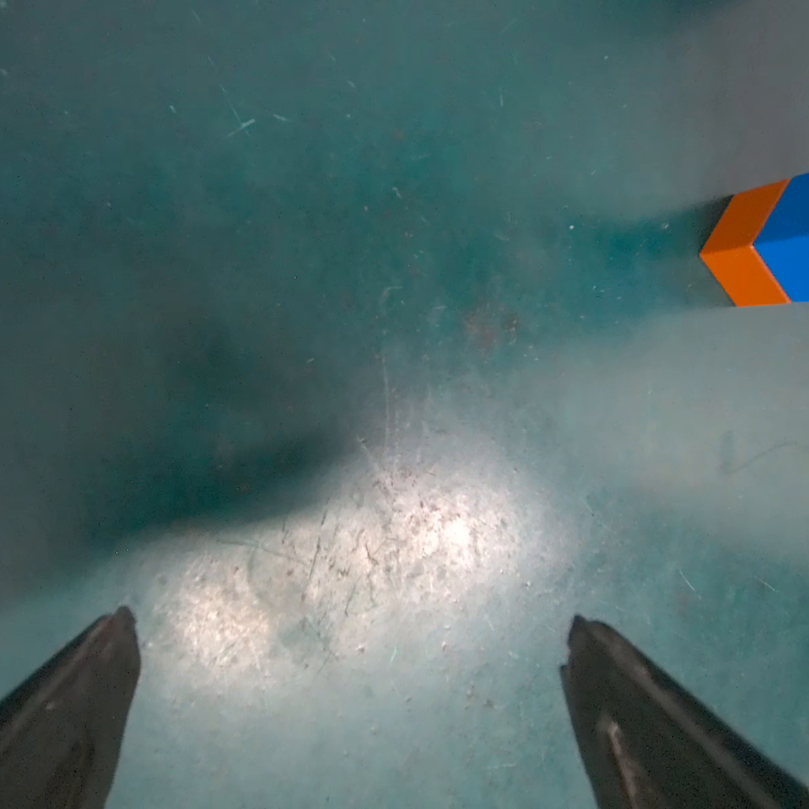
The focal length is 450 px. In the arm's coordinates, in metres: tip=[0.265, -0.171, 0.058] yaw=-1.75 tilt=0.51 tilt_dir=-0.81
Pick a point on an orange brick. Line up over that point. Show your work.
Orange brick: at (730, 257)
Where the gripper would land: (306, 557)
Gap right in the image ≈ 0.159 m
Gap up in the image ≈ 0.093 m
Image right, in the arm's axes = (cos(yaw), sin(yaw)) = (cos(-1.75), sin(-1.75)) = (-0.178, -0.984)
Image up, in the arm's axes = (-sin(yaw), cos(yaw)) = (0.984, -0.178)
Move = gap right × image right + gap up × image up = 0.159 × (-0.178, -0.984) + 0.093 × (0.984, -0.178) = (0.063, -0.173) m
New position = tip + move = (0.265, -0.171) + (0.063, -0.173) = (0.328, -0.344) m
Length of the move = √(0.063² + (-0.173)²) = 0.184 m
Lined up already (within 0.02 m)? 0.184 ≥ 0.02, so no
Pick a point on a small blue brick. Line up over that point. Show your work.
Small blue brick: at (793, 248)
Where the gripper would land: (306, 557)
Gap right in the image ≈ 0.157 m
Gap up in the image ≈ 0.091 m
Image right, in the arm's axes = (cos(yaw), sin(yaw)) = (cos(-1.75), sin(-1.75)) = (-0.178, -0.984)
Image up, in the arm's axes = (-sin(yaw), cos(yaw)) = (0.984, -0.178)
Move = gap right × image right + gap up × image up = 0.157 × (-0.178, -0.984) + 0.091 × (0.984, -0.178) = (0.062, -0.171) m
New position = tip + move = (0.265, -0.171) + (0.062, -0.171) = (0.327, -0.342) m
Length of the move = √(0.062² + (-0.171)²) = 0.182 m
Lined up already (within 0.02 m)? 0.182 ≥ 0.02, so no
